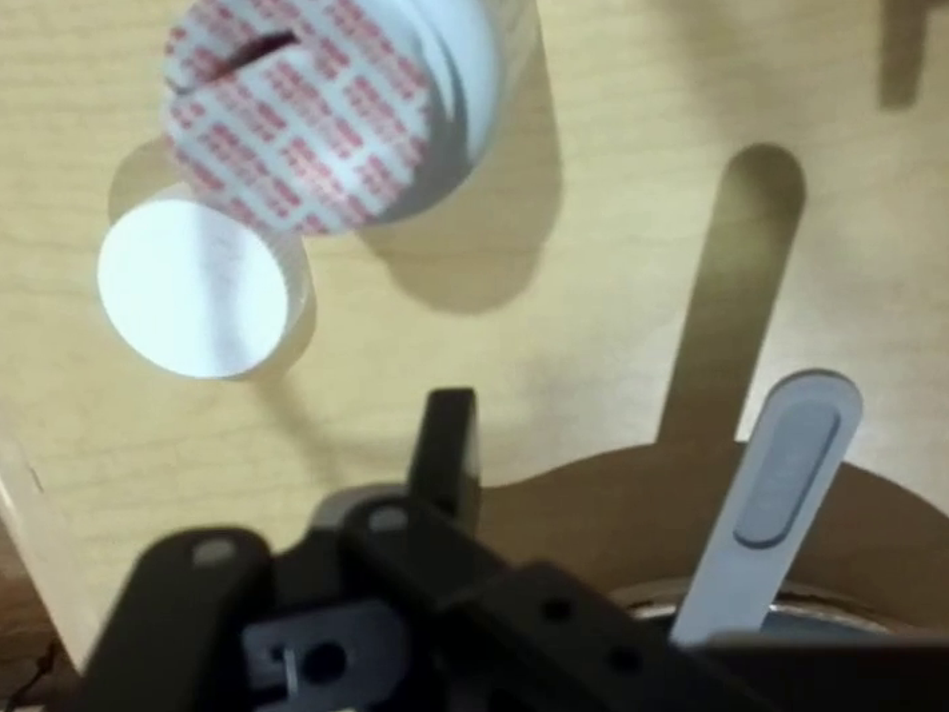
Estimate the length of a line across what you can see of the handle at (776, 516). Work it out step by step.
Physical size ≈ 1.9 cm
Endpoints: (728, 494), (808, 531)
Apparent size = √((808 − 728)² + (531 − 494)²) = 88 px
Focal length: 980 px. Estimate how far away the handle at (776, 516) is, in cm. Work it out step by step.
Depth = focal length × physical size ÷ apparent size = 980 × 1.9 ÷ 88 = 21.2 cm
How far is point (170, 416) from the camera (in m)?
0.255
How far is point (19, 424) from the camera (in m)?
0.259
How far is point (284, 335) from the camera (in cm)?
22.9
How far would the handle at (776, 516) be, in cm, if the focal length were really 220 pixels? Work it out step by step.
Depth = focal length × physical size ÷ apparent size = 220 × 1.9 ÷ 88 = 4.8 cm
